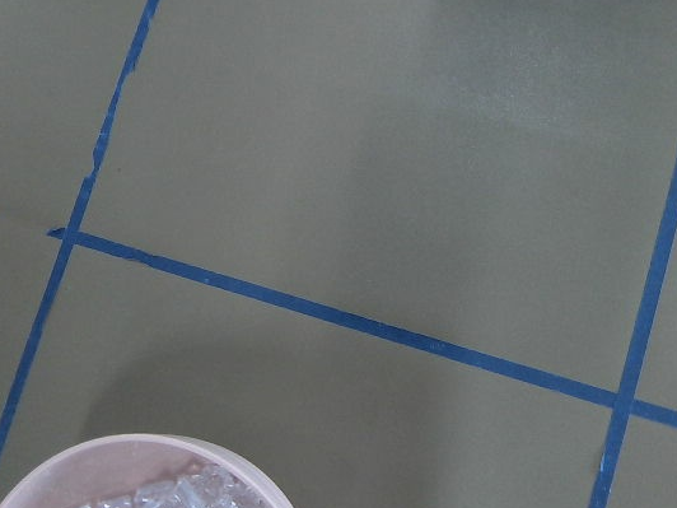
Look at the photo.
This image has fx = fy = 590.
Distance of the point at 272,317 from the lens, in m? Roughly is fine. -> The camera is 0.42 m from the point at 272,317.
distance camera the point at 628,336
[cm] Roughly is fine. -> The camera is 38 cm from the point at 628,336.
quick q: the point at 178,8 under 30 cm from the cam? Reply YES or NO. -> NO.
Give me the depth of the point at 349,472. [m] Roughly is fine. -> The depth is 0.40 m.
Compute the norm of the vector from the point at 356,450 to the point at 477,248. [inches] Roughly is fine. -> approx 6 in
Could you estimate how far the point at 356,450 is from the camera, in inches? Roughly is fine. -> 16 in from the camera.
